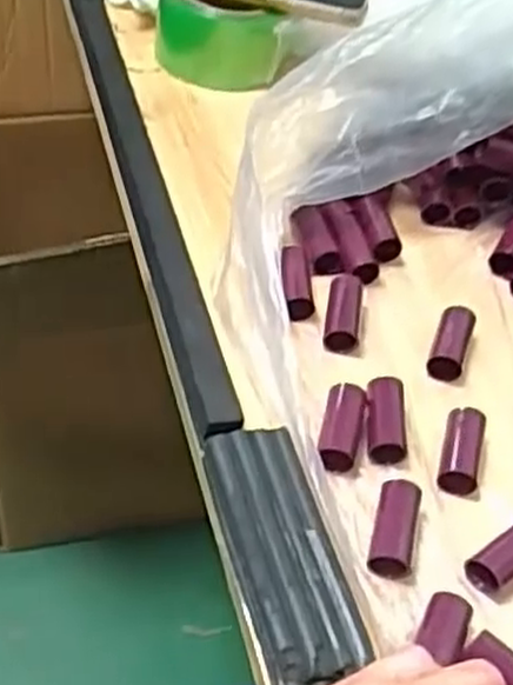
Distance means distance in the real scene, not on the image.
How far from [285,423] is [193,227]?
163 mm

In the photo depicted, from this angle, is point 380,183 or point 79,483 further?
point 79,483

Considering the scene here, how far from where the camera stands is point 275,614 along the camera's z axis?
0.383m

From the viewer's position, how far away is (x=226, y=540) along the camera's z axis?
435 millimetres

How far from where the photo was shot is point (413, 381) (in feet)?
1.694

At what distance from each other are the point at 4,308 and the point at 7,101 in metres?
0.400

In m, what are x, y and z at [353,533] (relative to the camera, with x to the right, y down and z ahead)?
(0.047, 0.094, 0.437)

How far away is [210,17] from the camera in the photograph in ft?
2.258

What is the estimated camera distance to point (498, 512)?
482 mm

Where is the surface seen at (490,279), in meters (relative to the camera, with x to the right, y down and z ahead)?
(0.148, -0.039, 0.592)

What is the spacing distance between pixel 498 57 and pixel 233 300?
243 mm

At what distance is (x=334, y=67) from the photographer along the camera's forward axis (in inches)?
21.48

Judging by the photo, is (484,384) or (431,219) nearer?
(484,384)

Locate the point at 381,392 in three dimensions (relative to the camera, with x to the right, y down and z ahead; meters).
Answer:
(0.067, 0.028, 0.491)

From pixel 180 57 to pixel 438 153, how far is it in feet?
0.754

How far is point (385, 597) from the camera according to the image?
1.387ft

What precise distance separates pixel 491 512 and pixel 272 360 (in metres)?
0.142

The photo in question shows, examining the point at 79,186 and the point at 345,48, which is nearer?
the point at 345,48

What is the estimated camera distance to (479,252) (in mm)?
613

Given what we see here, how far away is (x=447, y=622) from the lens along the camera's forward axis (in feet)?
1.330

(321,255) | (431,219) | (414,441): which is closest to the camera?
(414,441)

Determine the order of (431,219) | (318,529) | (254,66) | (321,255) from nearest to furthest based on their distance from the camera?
(318,529), (321,255), (431,219), (254,66)

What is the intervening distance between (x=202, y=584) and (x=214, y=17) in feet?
2.092
